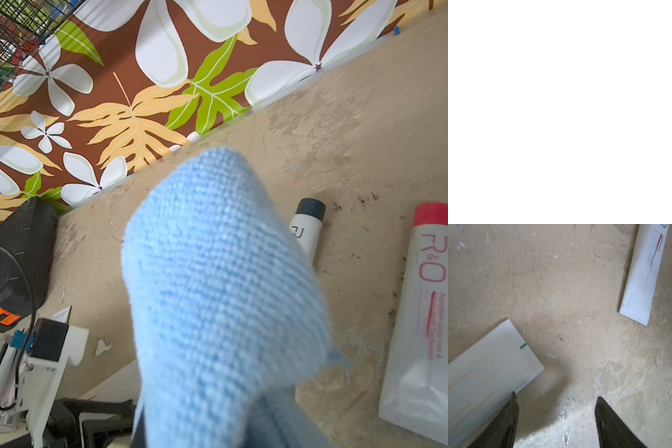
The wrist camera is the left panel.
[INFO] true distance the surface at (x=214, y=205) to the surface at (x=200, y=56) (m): 0.470
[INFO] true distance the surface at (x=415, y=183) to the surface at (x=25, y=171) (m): 0.715
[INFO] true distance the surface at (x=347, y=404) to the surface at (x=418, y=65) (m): 0.370
